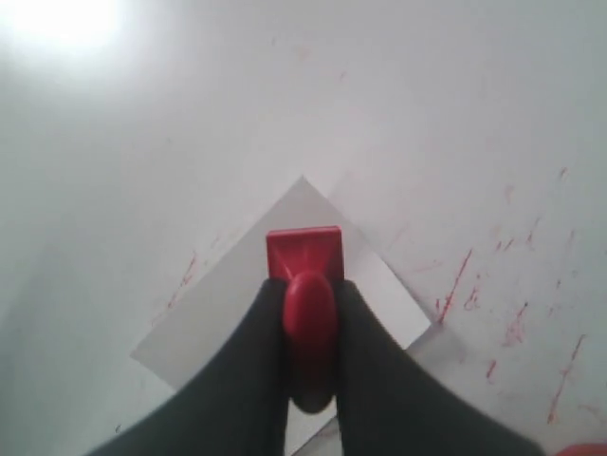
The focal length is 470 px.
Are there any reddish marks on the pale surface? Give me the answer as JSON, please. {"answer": "yes"}
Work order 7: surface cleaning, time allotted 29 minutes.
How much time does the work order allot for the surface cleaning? The work order allots 29 minutes for the surface cleaning.
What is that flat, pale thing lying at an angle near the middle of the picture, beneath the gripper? It looks like a white sheet of paper.
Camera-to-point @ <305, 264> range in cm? About 11 cm from the camera.
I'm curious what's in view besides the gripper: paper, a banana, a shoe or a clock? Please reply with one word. Paper
